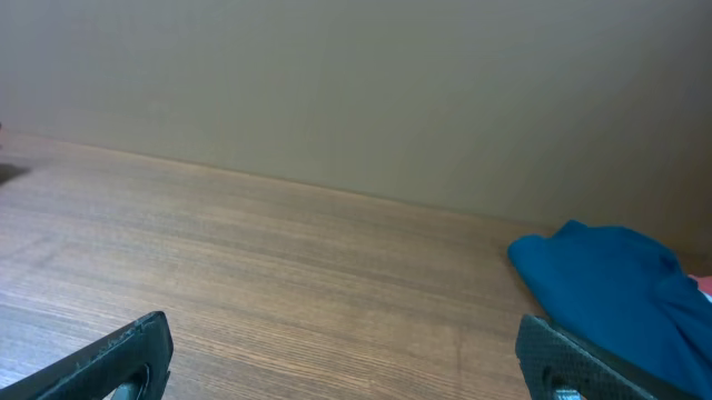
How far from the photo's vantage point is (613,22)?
1.517 ft

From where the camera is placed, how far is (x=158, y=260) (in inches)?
15.97

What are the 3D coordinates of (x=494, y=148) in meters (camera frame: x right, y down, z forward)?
(0.221, -0.079, 0.561)

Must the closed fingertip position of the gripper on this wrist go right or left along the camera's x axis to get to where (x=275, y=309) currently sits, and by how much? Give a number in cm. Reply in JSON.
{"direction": "left", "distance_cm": 7.7}

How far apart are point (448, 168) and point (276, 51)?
0.328m

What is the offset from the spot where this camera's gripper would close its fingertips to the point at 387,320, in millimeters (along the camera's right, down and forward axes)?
(36, 88, 269)

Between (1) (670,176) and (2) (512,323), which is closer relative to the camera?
(2) (512,323)

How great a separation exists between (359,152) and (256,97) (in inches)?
7.58

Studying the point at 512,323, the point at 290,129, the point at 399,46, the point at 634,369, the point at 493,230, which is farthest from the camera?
the point at 290,129

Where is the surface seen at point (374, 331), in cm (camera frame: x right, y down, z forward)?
(2.1, 12.8, 34.9)

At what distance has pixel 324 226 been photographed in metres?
0.520

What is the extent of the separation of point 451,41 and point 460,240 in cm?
28.4

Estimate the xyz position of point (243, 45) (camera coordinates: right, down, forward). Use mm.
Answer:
(-170, -239, 557)

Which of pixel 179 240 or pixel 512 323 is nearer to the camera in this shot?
pixel 512 323

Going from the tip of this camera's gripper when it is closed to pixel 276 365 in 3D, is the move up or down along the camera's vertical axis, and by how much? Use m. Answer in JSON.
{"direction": "down", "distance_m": 0.104}

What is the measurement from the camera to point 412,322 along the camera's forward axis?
364mm

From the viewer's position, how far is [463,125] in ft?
1.818

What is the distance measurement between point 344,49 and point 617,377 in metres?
0.539

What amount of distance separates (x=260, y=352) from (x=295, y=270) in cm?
12.0

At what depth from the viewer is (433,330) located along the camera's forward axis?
0.358 meters

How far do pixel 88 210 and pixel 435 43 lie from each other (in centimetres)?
53.0

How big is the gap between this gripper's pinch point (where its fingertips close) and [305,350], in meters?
0.248

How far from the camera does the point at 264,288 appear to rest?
0.384 meters

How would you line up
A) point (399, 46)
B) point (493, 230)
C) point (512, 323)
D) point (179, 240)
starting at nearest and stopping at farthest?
point (512, 323), point (179, 240), point (399, 46), point (493, 230)

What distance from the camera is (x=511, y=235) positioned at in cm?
56.3

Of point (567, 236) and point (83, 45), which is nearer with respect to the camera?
point (567, 236)

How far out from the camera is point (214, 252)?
1.414 ft
